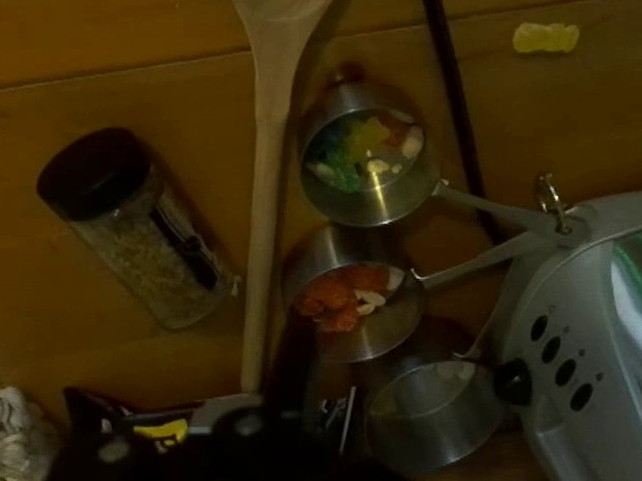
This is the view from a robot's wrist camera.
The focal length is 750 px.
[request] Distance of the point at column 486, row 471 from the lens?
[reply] In camera coordinates, the point at column 486, row 471 has a depth of 484 mm.
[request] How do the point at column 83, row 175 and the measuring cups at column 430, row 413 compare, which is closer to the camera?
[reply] Weighing the point at column 83, row 175 against the measuring cups at column 430, row 413 for camera distance, the nearer is the point at column 83, row 175.
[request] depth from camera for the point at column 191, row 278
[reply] The point at column 191, row 278 sits 341 mm from the camera.
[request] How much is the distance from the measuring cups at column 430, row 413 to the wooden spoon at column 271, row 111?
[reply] The straight-line distance between the measuring cups at column 430, row 413 and the wooden spoon at column 271, row 111 is 209 mm.
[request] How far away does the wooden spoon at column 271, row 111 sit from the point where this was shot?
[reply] The wooden spoon at column 271, row 111 lies at roughly 320 mm from the camera.
